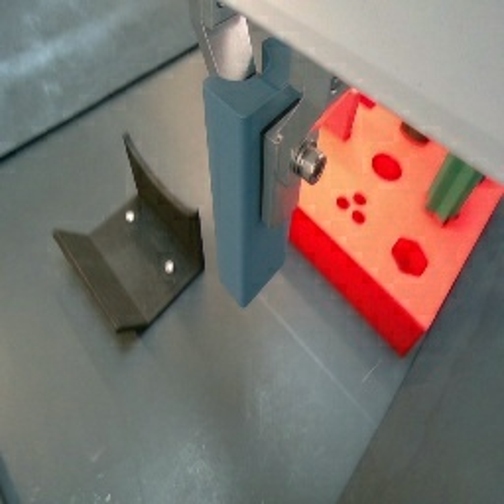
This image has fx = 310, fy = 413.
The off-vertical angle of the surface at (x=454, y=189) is 1°.
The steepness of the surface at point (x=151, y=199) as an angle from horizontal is 89°.
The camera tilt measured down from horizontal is 55°.
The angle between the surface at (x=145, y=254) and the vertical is 90°.
